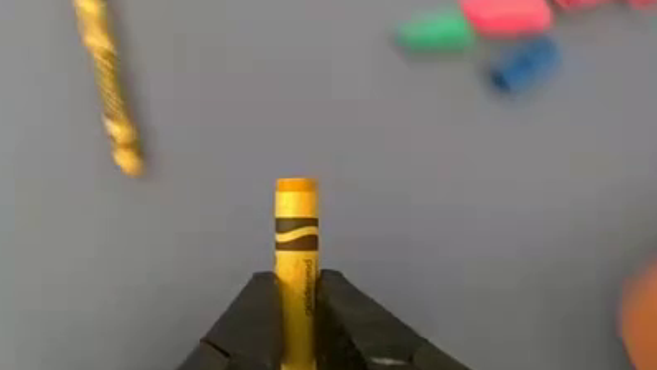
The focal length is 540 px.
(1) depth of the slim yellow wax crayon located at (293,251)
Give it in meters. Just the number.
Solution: 0.099
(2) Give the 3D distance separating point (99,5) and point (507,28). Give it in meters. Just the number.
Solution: 0.146
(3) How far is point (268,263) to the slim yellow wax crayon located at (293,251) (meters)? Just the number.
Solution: 0.115
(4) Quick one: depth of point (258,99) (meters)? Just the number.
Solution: 0.203
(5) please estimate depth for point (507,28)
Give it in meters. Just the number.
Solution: 0.194
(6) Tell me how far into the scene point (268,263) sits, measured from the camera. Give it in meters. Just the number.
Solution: 0.212
